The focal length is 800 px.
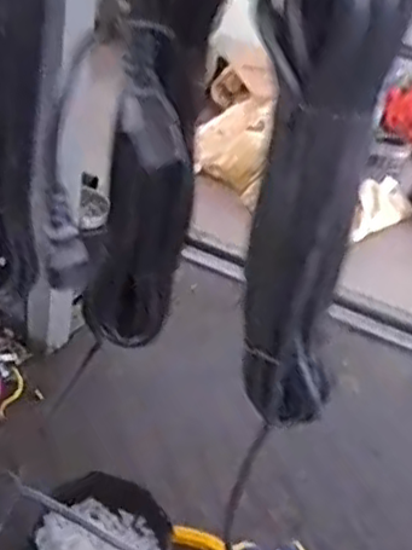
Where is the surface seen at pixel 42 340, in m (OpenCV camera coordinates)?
(-0.219, 0.087, 1.056)

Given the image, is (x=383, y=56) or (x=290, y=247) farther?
(x=290, y=247)

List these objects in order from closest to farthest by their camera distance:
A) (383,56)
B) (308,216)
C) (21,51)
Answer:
1. (383,56)
2. (308,216)
3. (21,51)

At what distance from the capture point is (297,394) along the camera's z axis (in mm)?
544

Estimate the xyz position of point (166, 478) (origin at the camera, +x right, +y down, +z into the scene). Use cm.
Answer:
(-4.5, 23.2, 89.7)

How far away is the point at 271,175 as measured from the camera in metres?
0.452

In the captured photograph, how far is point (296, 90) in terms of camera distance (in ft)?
1.435

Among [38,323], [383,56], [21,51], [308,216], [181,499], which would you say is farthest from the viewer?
[38,323]

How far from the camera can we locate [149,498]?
0.856 m

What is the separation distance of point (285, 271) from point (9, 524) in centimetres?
44.5

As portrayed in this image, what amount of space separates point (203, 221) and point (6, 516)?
0.596 meters

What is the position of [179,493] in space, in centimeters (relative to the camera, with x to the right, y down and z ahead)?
(-3.0, 24.9, 89.4)

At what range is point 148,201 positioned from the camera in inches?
20.40

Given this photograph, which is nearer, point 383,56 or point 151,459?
point 383,56

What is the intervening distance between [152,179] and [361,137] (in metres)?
0.133

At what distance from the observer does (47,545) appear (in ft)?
2.559

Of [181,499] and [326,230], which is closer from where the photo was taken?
[326,230]

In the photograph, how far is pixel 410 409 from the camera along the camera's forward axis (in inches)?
42.43

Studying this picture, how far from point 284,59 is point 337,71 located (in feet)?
0.103

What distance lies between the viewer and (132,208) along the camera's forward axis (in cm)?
52.0

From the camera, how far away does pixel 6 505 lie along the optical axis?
0.766 metres

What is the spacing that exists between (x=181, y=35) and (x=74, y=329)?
2.203 feet

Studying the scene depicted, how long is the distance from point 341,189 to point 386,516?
0.717m
